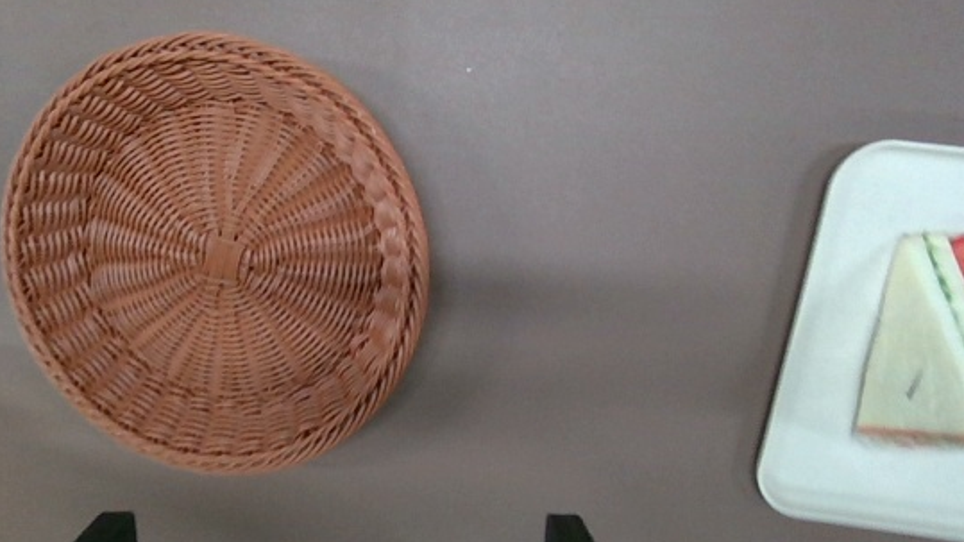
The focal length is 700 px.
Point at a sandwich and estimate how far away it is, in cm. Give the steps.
Position in the image: (916, 365)
Edges: (910, 237), (910, 444)
Size in pixels = 444 - 237 = 207 px
True size ≈ 14.6 cm
Depth = focal length · true size / size in pixels = 700 · 14.6 / 207 = 49.4 cm
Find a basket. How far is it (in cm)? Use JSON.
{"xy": [215, 249], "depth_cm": 50.0}
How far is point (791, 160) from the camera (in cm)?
45.3
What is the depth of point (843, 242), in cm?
45.9
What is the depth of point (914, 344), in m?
0.47
